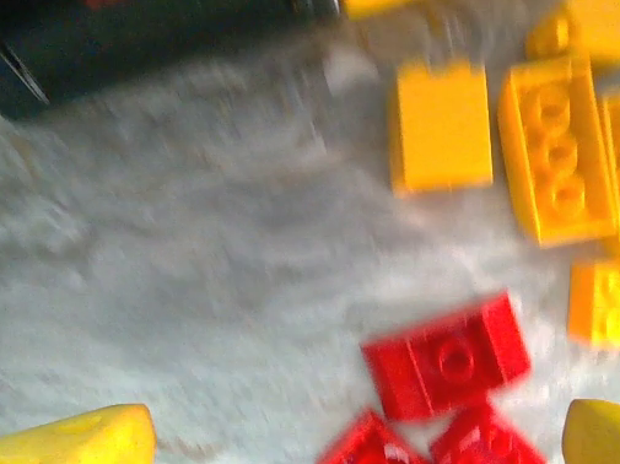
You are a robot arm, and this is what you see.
Tell me if the red lego near 437,367 would slide into a 60 mm opening without touching the sides.
a) No b) Yes
Answer: b)
What's the overall length of the red lego near 437,367?
a) 60 mm b) 99 mm
Answer: a)
